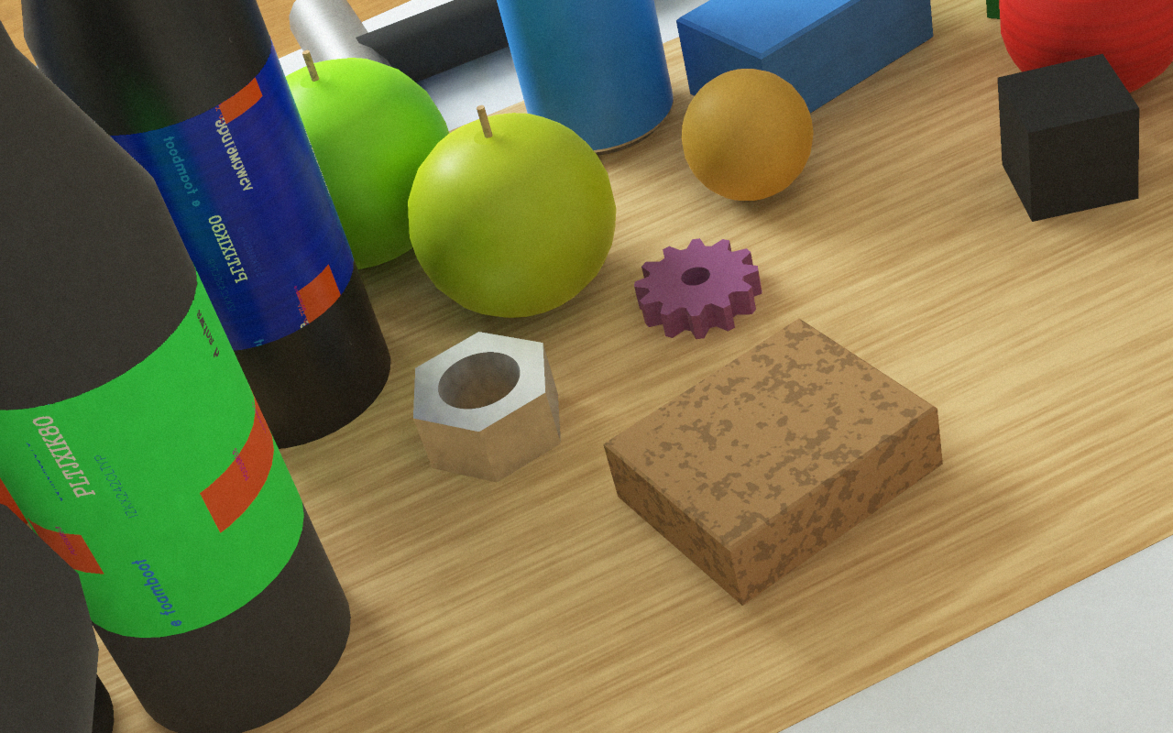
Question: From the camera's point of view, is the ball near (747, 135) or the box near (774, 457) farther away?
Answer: ball

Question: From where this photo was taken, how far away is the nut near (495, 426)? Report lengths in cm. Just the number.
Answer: 45.3

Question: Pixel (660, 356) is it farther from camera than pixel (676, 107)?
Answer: No

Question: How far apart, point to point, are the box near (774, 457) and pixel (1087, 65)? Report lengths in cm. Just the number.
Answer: 17.8

